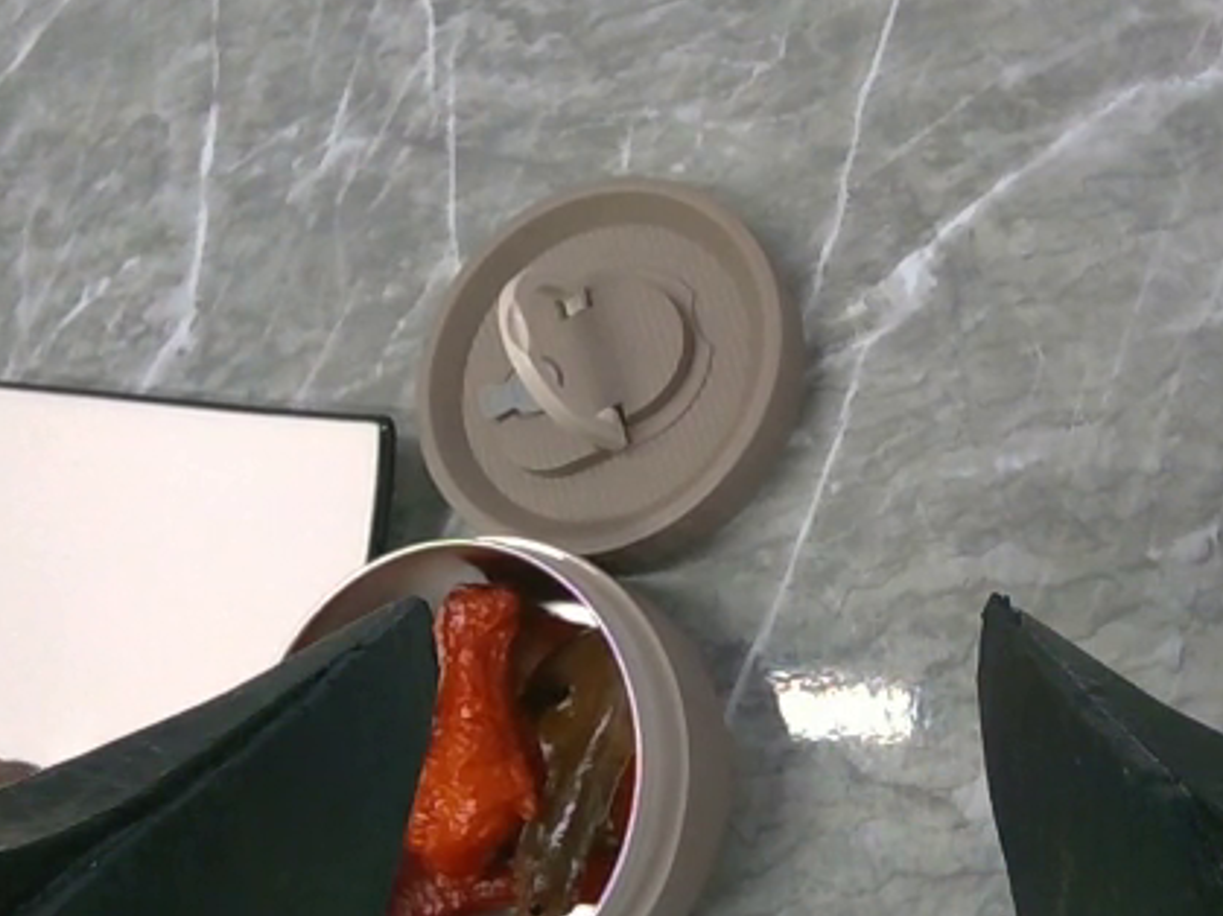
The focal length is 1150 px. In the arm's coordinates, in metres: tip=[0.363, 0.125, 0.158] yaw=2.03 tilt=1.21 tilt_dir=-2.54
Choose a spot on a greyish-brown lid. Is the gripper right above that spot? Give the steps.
Greyish-brown lid: pixel (611, 371)
Where the gripper would land: (940, 740)
Gap right in the image: about -0.084 m
Gap up in the image: about 0.103 m
Image right, in the arm's axes = (cos(yaw), sin(yaw)) = (cos(2.03), sin(2.03)) = (-0.443, 0.896)
Image up, in the arm's axes = (-sin(yaw), cos(yaw)) = (-0.896, -0.443)
Move = gap right * image right + gap up * image up = -0.084 * (-0.443, 0.896) + 0.103 * (-0.896, -0.443) = (-0.055, -0.121) m
Goal = tip + move = (0.363, 0.125) + (-0.055, -0.121) = (0.308, 0.004) m
Distance to move = sqrt((-0.055)^2 + (-0.121)^2) = 0.133 m
Lined up (within 0.02 m)? 0.133 >= 0.02, so no
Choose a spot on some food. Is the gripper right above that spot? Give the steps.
Food: pixel (526, 780)
Where the gripper would land: (940, 740)
Gap right in the image: about -0.088 m
Gap up in the image: about -0.010 m
Image right, in the arm's axes = (cos(yaw), sin(yaw)) = (cos(2.03), sin(2.03)) = (-0.443, 0.896)
Image up, in the arm's axes = (-sin(yaw), cos(yaw)) = (-0.896, -0.443)
Move = gap right * image right + gap up * image up = -0.088 * (-0.443, 0.896) + (-0.010) * (-0.896, -0.443) = (0.048, -0.074) m
Goal = tip + move = (0.363, 0.125) + (0.048, -0.074) = (0.411, 0.051) m
Distance to move = sqrt(0.048^2 + (-0.074)^2) = 0.088 m
Lined up (within 0.02 m)? 0.088 >= 0.02, so no
